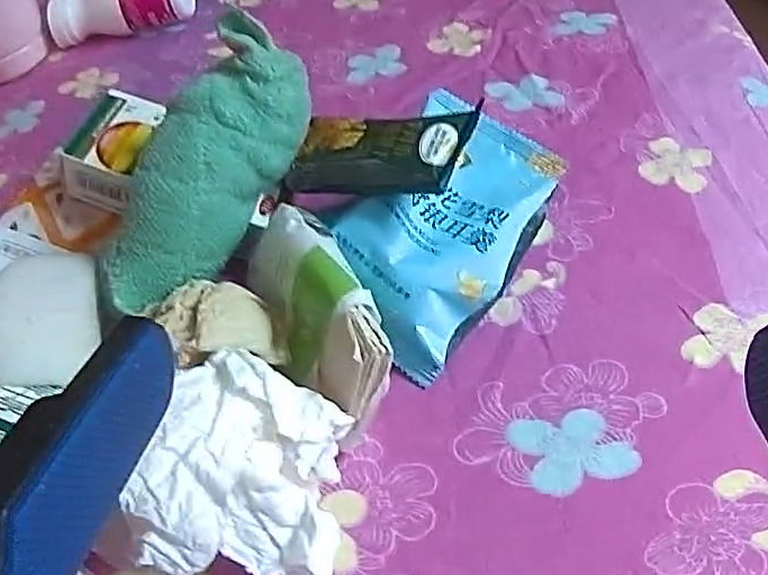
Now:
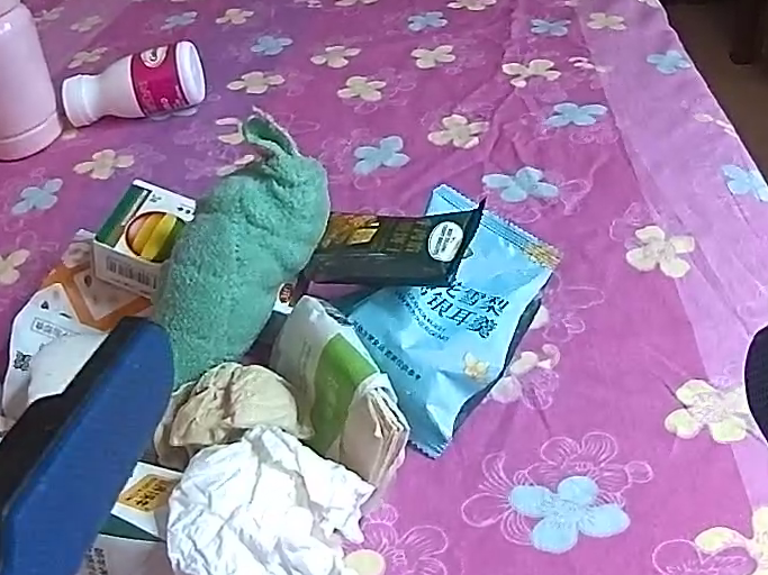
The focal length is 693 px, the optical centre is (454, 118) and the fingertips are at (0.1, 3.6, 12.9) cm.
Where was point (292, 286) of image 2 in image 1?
[274, 198]
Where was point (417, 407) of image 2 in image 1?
[406, 328]
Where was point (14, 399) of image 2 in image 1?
out of view
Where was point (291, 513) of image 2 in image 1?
[256, 447]
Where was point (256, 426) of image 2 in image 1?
[222, 348]
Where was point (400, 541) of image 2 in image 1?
[385, 481]
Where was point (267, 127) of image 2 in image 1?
[240, 20]
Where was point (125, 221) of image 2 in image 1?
[97, 132]
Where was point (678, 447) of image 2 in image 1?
[695, 378]
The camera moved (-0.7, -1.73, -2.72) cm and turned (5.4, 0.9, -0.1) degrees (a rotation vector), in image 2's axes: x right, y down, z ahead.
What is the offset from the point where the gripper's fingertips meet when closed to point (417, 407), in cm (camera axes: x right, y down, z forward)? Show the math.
Same point in image 1: (406, 328)
Lens distortion: significant, but it mostly cancels in the depth
Corrected for the turn = (406, 328) rotated by (-5.4, -0.9, 0.1) degrees = (393, 402)
Parallax in x = 393 - 417 = -24 px
Pixels from centre = 393 - 454 = -61 px
Depth = (focal length × move right - pixels from centre × move ahead) / parallax = (693 × (-0.7) - (-61) × (-2.72)) / (-24) = (-485.1 - 165.92) / (-24) = -651.02 / (-24) = 27.1 cm
Right of the camera ≈ -1.5 cm
Down from the camera ≈ 12.1 cm
Offset = (right, down, depth) - fingertips = (-1.5, 12.1, 27.1) - (0.1, 3.6, 12.9) = (-1.6, 8.5, 14.2) cm
Would closing now pinch that exact spot? no
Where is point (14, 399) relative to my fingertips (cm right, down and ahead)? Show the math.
Same point in image 1: out of view, so can't triangulate
Estimated depth ≈ 24.5 cm
Right of the camera ≈ -19.7 cm
Down from the camera ≈ 12.6 cm
Offset = (right, down, depth) - fingertips = (-19.7, 12.6, 24.5) - (0.1, 3.6, 12.9) = (-19.8, 9.0, 11.6) cm
Would closing now pinch that exact spot? no
